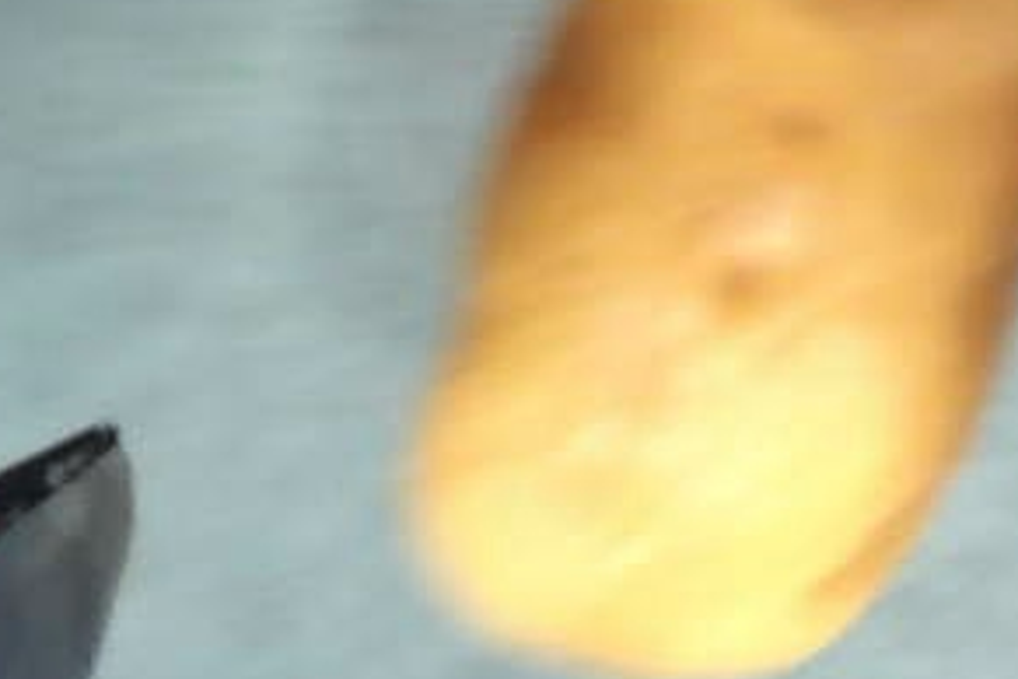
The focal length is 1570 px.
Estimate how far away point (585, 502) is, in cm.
15.3
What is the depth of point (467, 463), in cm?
15.7
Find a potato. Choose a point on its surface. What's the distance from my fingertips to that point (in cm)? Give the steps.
Where the fingertips would meet: pixel (705, 470), depth ≈ 13.4 cm
Potato: pixel (757, 250), depth ≈ 14.8 cm
Forward = object depth - fingertip depth = 14.8 - 13.4 = 1.4 cm
Right of the fingertips ≈ 0.5 cm
Down from the fingertips ≈ -1.8 cm
Total distance = sqrt(forward^2 + right^2 + down^2) = sqrt(1.4^2 + 0.5^2 + (-1.8)^2) = 2.3 cm
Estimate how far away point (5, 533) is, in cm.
10.5
